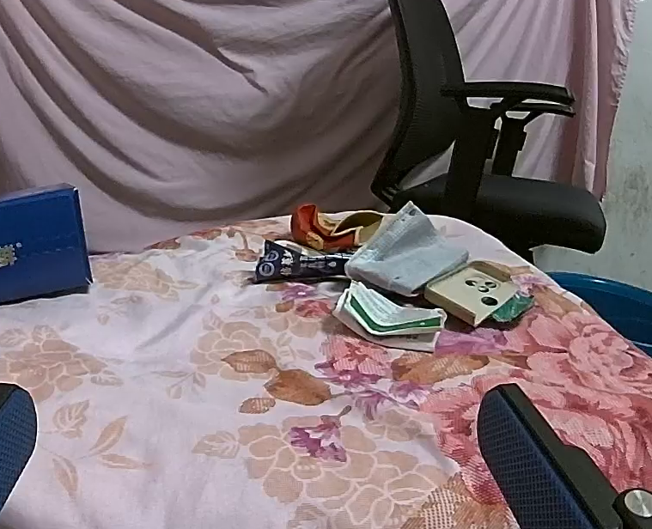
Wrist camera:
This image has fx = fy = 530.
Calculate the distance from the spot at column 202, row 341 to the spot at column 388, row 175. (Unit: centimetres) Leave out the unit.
92.1

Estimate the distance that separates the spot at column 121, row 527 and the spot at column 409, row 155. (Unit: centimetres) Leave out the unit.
101.0

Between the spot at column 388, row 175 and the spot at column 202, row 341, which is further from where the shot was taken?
spot at column 388, row 175

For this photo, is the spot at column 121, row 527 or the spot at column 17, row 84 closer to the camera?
spot at column 121, row 527

